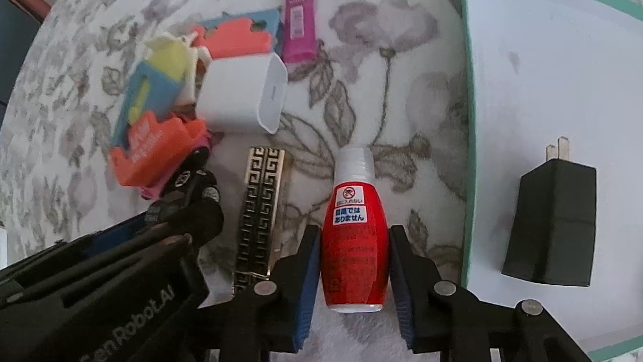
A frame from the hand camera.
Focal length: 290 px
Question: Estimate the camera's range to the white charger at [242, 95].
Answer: The white charger at [242, 95] sits about 14 centimetres away.

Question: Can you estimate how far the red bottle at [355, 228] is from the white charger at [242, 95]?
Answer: Somewhere around 9 centimetres.

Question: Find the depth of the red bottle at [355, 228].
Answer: Approximately 11 centimetres.

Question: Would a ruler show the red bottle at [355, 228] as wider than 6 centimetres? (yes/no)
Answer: No.

